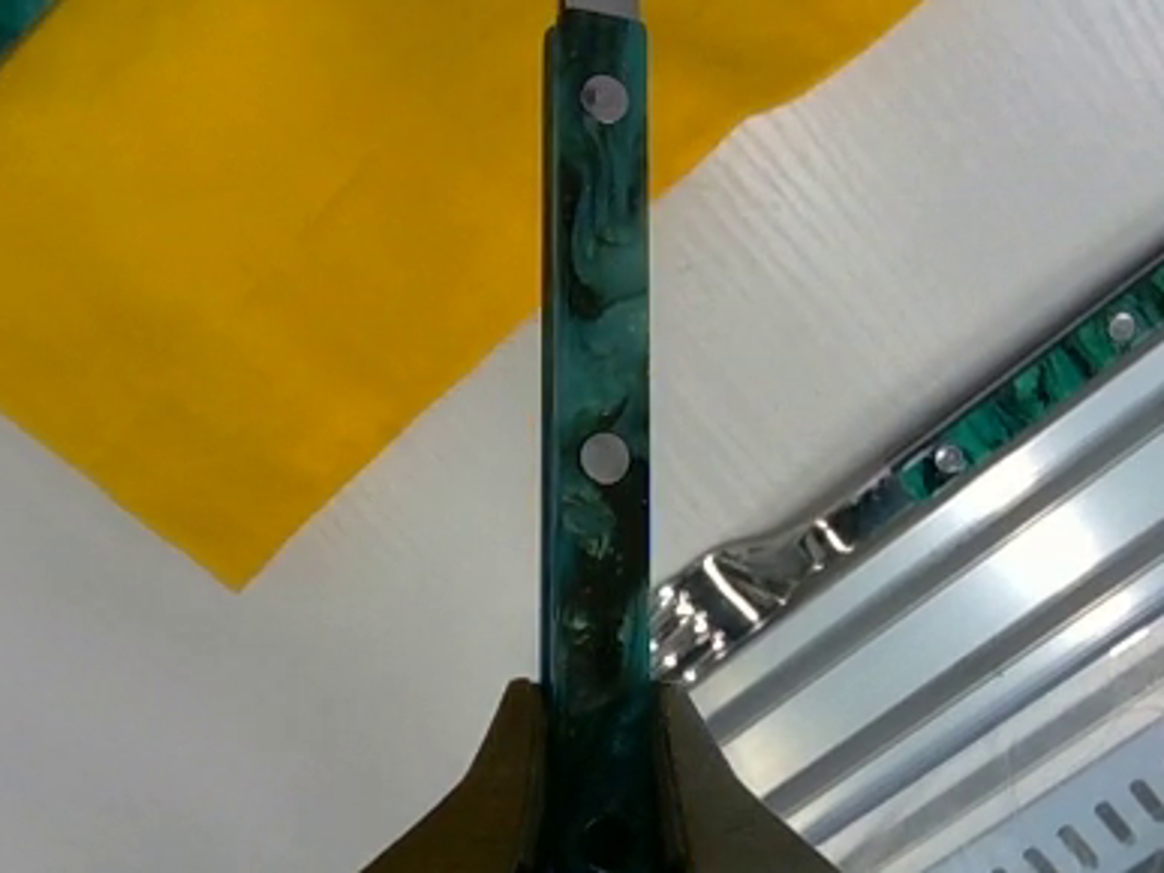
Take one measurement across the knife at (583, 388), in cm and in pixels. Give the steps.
Real span ≈ 1.3 cm
Edge pixels: (542, 390), (647, 386)
Span in the image = √((647 − 542)² + (390 − 386)²) = 105 px
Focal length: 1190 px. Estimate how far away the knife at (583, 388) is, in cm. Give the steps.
Depth = focal length × real span / span in the image = 1190 × 1.3 / 105 = 14.7 cm
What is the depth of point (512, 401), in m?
0.269
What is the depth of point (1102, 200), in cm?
25.4
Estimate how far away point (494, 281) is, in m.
0.253
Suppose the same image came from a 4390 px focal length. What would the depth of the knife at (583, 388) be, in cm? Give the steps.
Depth = focal length × real span / span in the image = 4390 × 1.3 / 105 = 54.4 cm
